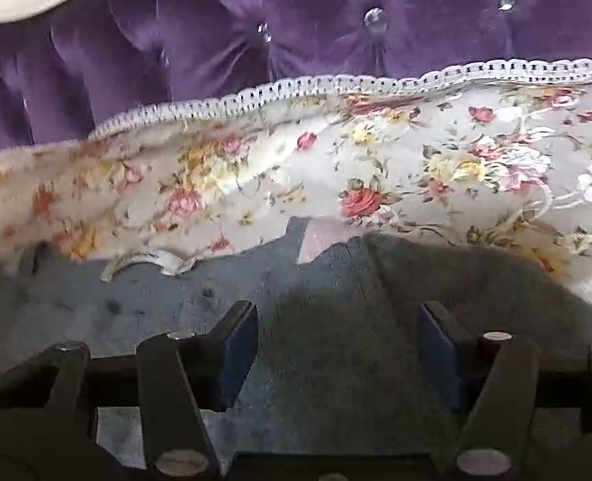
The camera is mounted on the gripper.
Prompt: I want the one farther from the camera, pixel (360, 109) or pixel (130, 338). Tell me briefly.
Response: pixel (360, 109)

Prompt: Can you measure pixel (66, 44) to pixel (130, 338)? Tell me briefly.
Response: About 0.327 meters.

Prompt: Quick one: depth of pixel (66, 44)? Tell me briefly.
Response: 0.410 meters or so.

Prompt: How far away does pixel (512, 348) sit from the point where this was shot? Tell me briefly.
Response: Roughly 0.088 meters from the viewpoint.

Prompt: Tell me the distance from the viewpoint to pixel (39, 257). Tell me briefly.
Response: Close to 0.278 meters.

Prompt: How much distance lies between pixel (39, 257) and pixel (360, 109), point to point? Tell me briefly.
Response: approx 0.210 meters

